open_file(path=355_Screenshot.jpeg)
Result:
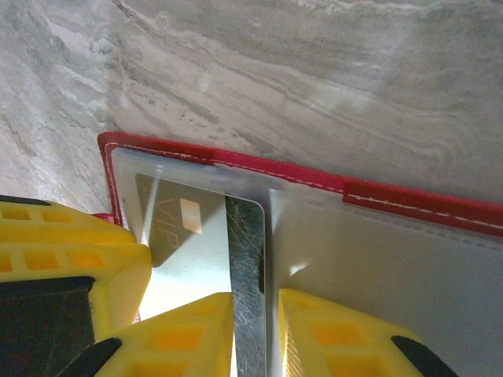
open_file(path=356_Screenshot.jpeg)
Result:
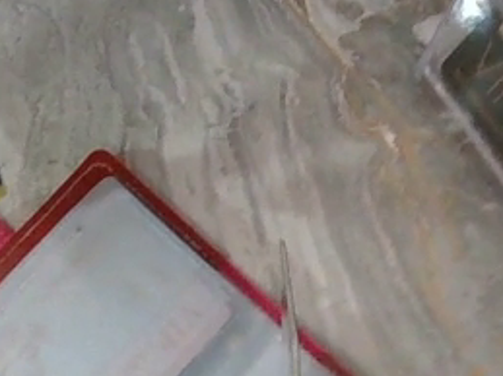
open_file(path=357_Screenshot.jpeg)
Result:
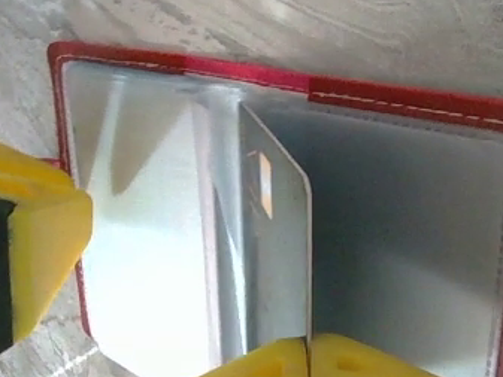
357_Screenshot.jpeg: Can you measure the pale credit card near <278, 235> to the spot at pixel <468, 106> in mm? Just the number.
54
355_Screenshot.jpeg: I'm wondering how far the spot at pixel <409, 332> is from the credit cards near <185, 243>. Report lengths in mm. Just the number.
72
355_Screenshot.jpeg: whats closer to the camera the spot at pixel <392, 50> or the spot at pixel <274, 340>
spot at pixel <392, 50>
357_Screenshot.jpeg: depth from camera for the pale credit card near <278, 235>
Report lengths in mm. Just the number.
135
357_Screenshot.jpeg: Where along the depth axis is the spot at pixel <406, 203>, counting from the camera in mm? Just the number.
114
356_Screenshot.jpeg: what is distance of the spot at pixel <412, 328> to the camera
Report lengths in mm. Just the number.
222
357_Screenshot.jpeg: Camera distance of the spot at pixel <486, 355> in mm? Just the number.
113
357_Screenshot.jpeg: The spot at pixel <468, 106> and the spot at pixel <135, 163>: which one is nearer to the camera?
spot at pixel <468, 106>
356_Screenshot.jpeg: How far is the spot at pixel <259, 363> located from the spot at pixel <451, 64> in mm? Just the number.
109
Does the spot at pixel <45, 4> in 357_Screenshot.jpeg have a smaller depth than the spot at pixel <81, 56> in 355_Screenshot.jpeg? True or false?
false
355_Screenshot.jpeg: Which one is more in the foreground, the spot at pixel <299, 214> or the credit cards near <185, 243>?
spot at pixel <299, 214>
